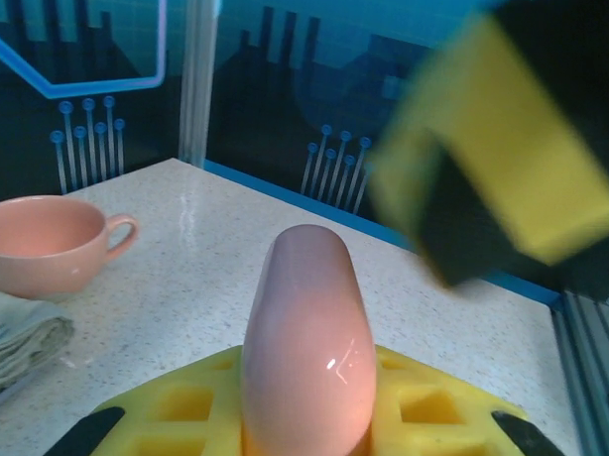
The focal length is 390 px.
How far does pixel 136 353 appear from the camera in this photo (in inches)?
14.13

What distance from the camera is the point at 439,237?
0.202ft

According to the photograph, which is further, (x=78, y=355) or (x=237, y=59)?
(x=237, y=59)

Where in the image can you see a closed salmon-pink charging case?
(308, 341)

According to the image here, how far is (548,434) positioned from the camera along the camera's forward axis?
0.37 meters

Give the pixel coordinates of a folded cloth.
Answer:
(18,346)

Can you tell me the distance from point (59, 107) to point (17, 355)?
374 millimetres

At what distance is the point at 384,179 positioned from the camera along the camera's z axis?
0.08 metres

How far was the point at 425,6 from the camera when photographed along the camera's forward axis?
21.92 inches

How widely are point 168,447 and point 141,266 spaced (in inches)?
17.72

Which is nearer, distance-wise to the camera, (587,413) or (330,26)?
(587,413)

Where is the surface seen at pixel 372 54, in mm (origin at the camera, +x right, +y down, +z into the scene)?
(108, -276, 609)

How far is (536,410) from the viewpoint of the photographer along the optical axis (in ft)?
1.30

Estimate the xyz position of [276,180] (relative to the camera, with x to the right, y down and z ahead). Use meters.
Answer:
(-0.057, -0.094, 0.771)

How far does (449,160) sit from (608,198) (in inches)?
1.56

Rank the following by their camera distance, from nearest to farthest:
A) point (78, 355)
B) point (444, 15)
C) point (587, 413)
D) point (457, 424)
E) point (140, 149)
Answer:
point (457, 424), point (78, 355), point (587, 413), point (444, 15), point (140, 149)

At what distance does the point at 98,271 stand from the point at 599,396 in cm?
56.7

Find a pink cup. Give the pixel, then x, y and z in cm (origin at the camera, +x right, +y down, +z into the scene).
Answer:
(44,242), at (-28.5, 1.6, 41.6)

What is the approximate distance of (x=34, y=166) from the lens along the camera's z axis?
1.715ft

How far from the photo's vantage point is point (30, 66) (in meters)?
0.47
